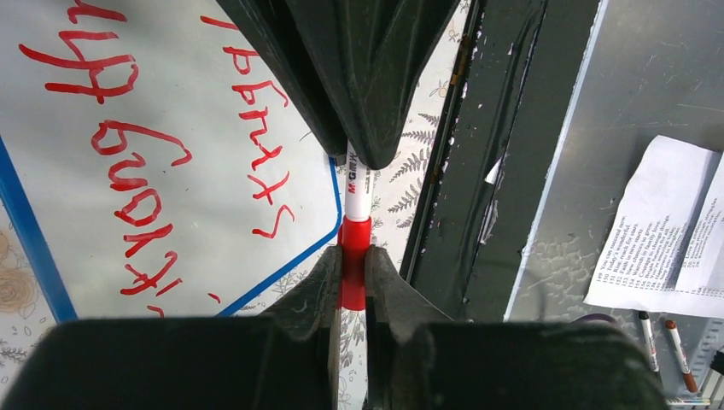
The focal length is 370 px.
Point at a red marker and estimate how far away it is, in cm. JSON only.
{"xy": [355, 232], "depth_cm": 13.5}
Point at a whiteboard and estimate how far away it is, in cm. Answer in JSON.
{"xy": [172, 201], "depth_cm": 18.0}
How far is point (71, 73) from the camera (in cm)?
14.2
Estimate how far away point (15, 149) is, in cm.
12.8
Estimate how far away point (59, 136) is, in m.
0.139
